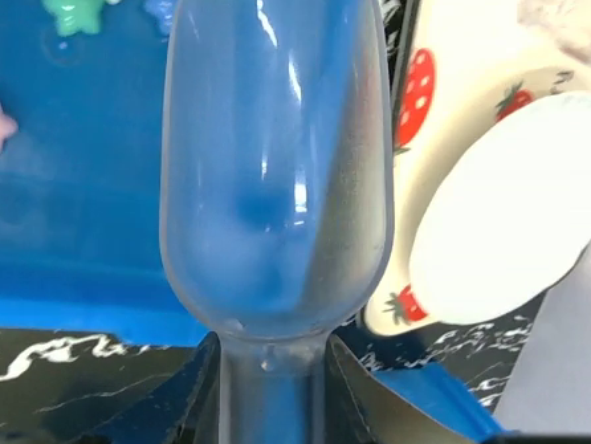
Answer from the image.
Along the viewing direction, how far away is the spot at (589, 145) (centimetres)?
Looks like 41.7 cm.
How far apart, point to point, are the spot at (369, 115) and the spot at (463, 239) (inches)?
13.0 in
